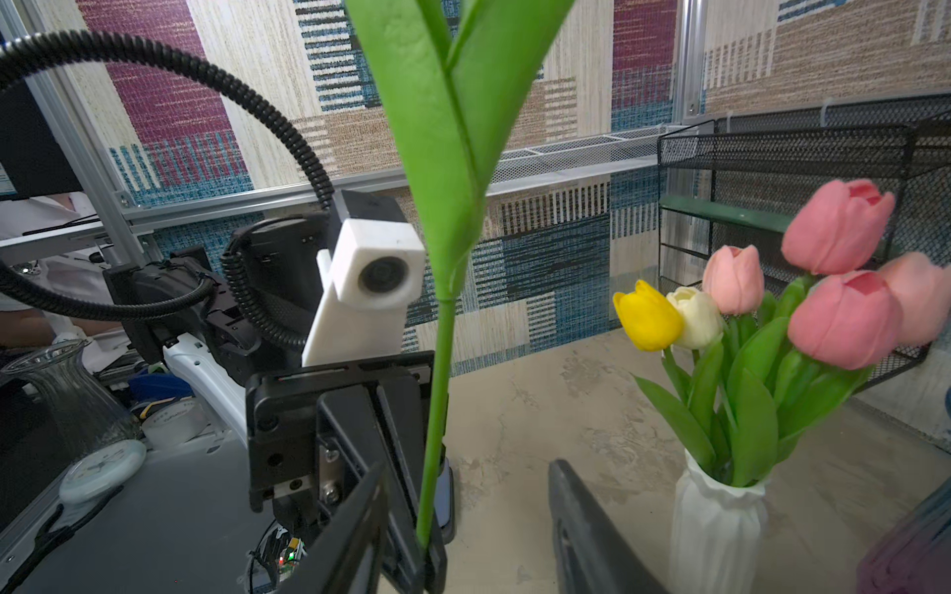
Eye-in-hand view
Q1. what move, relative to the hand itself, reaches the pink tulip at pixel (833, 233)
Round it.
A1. The move is 19 centimeters right, 4 centimeters up and 11 centimeters forward.

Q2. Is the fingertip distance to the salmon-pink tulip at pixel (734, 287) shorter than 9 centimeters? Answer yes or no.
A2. no

